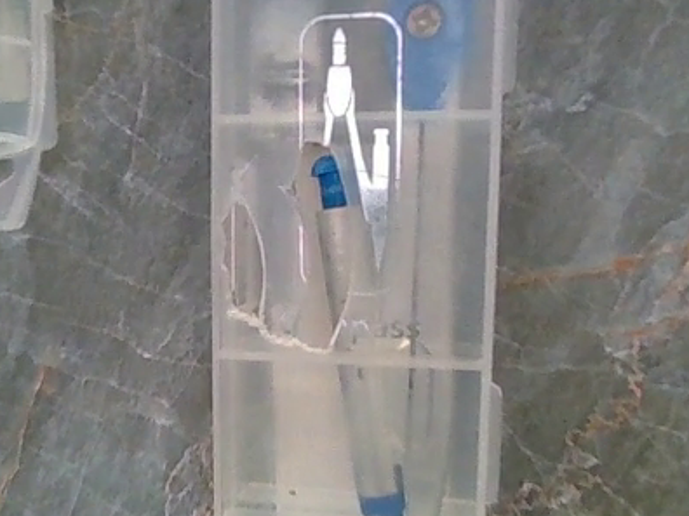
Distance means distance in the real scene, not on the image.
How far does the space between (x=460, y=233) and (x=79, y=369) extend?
0.07 metres

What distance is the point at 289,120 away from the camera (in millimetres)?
105

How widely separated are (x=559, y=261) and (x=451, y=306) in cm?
2.0

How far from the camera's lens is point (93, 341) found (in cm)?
12.1

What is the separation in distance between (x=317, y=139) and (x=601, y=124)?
0.04m

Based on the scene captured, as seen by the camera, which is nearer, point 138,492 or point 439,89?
point 439,89

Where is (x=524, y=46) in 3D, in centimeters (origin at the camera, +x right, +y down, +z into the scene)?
(2.8, -3.2, 10.8)

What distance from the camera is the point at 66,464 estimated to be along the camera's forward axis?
0.12 metres

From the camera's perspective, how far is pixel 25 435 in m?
0.12

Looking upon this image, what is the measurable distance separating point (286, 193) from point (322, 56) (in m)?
0.02

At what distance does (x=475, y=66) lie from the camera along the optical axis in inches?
3.95

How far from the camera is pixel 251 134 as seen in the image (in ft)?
0.35

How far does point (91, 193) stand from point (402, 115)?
2.24 inches

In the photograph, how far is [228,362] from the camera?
4.37 inches

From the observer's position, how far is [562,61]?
0.351 feet

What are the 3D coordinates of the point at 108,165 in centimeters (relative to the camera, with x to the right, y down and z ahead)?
(-4.1, -1.6, 11.9)

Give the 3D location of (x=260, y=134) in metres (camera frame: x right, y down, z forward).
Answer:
(-0.013, -0.019, 0.106)

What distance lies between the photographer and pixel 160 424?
0.12 m

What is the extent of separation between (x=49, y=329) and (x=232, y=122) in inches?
2.06
